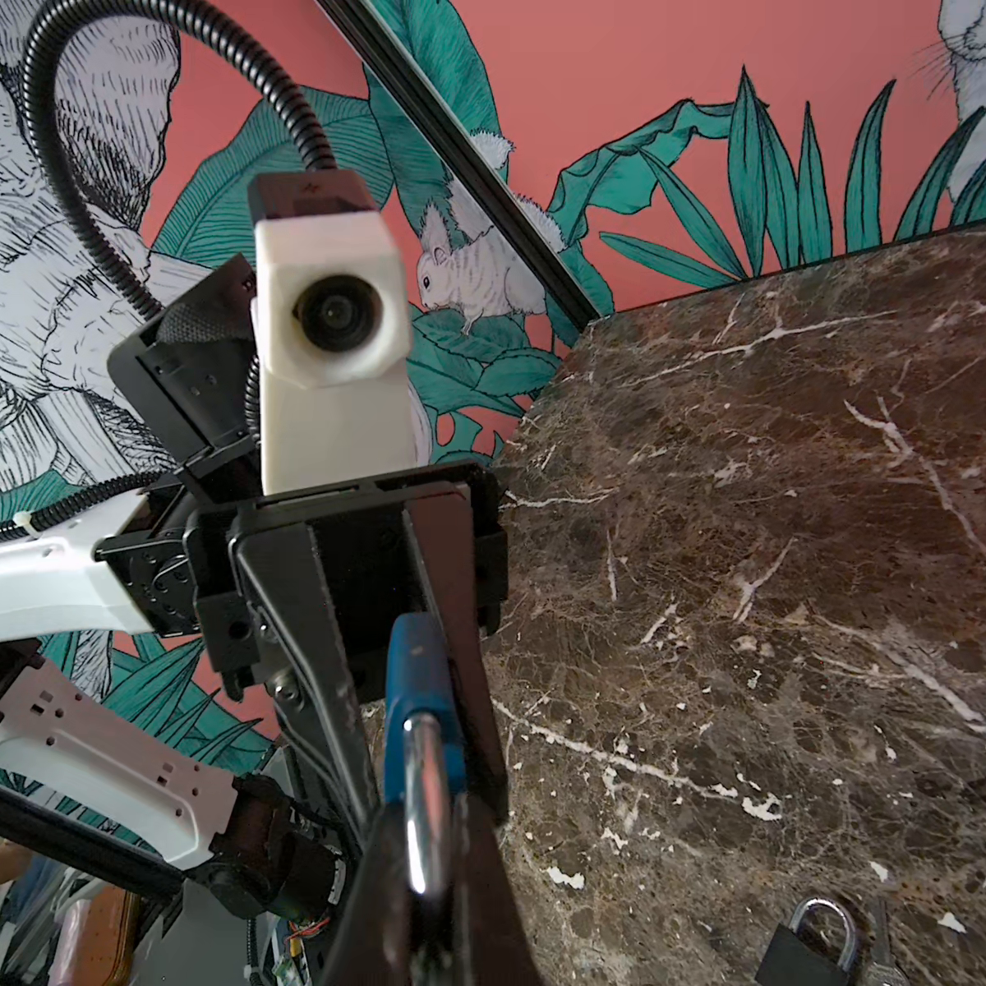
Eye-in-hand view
**Question:** In this camera frame, is the black padlock above or below where the gripper is pointing, i.e. should it move up or down?
**Answer:** Direction: down.

**Question:** What lateral correction lines the TCP up with the black padlock? (in cm)
**Answer:** Maybe 17.4cm right.

**Question:** How far is the black padlock from where the picture was taken? (in cm)
**Answer:** About 26.2cm from the camera.

